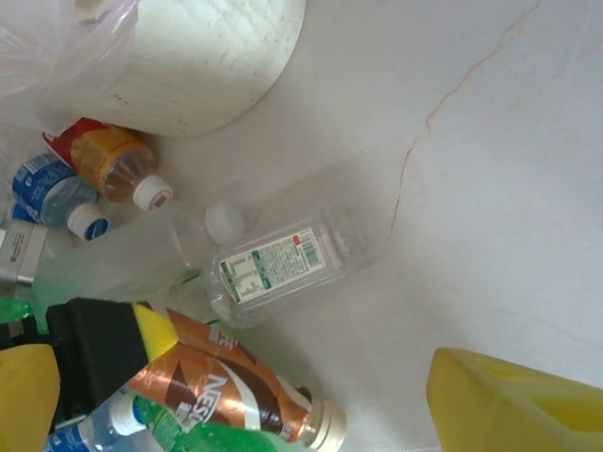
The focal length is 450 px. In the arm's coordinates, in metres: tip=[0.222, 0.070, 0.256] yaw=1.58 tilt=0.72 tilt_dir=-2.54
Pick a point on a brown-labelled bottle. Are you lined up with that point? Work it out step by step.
Brown-labelled bottle: at (227, 384)
Where the gripper would land if it went straight down: (397, 291)
Offset right in the image ≈ -0.095 m
Offset up in the image ≈ -0.056 m
Image right, in the arm's axes = (cos(yaw), sin(yaw)) = (cos(1.58), sin(1.58)) = (-0.009, 1.000)
Image up, in the arm's axes = (-sin(yaw), cos(yaw)) = (-1.000, -0.009)
Move = offset right · image right + offset up · image up = -0.095 · (-0.009, 1.000) + (-0.056) · (-1.000, -0.009) = (0.057, -0.094) m
Goal = tip + move = (0.222, 0.070) + (0.057, -0.094) = (0.279, -0.024) m
Distance to move = √(0.057² + (-0.094)²) = 0.110 m
Lined up (within 0.02 m)? 0.110 ≥ 0.02, so no
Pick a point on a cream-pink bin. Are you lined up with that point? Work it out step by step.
Cream-pink bin: at (217, 38)
Where the gripper would land if it went straight down: (397, 291)
Offset right in the image ≈ -0.086 m
Offset up in the image ≈ 0.157 m
Image right, in the arm's axes = (cos(yaw), sin(yaw)) = (cos(1.58), sin(1.58)) = (-0.009, 1.000)
Image up, in the arm's axes = (-sin(yaw), cos(yaw)) = (-1.000, -0.009)
Move = offset right · image right + offset up · image up = -0.086 · (-0.009, 1.000) + 0.157 · (-1.000, -0.009) = (-0.156, -0.087) m
Goal = tip + move = (0.222, 0.070) + (-0.156, -0.087) = (0.066, -0.017) m
Distance to move = √((-0.156)² + (-0.087)²) = 0.179 m
Lined up (within 0.02 m)? 0.179 ≥ 0.02, so no
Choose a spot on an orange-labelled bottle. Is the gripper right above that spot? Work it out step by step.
Orange-labelled bottle: at (112, 159)
Where the gripper would land if it went straight down: (397, 291)
Offset right in the image ≈ -0.211 m
Offset up in the image ≈ 0.103 m
Image right, in the arm's axes = (cos(yaw), sin(yaw)) = (cos(1.58), sin(1.58)) = (-0.009, 1.000)
Image up, in the arm's axes = (-sin(yaw), cos(yaw)) = (-1.000, -0.009)
Move = offset right · image right + offset up · image up = -0.211 · (-0.009, 1.000) + 0.103 · (-1.000, -0.009) = (-0.101, -0.212) m
Goal = tip + move = (0.222, 0.070) + (-0.101, -0.212) = (0.121, -0.142) m
Distance to move = √((-0.101)² + (-0.212)²) = 0.235 m
Lined up (within 0.02 m)? 0.235 ≥ 0.02, so no
